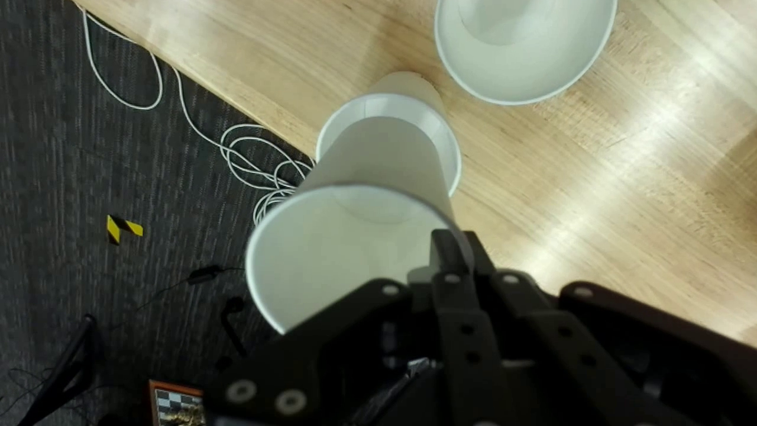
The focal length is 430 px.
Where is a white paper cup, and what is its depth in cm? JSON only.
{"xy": [518, 46], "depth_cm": 26.5}
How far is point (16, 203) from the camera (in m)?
1.768
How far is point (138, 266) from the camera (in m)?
1.835
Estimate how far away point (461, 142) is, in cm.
31.5
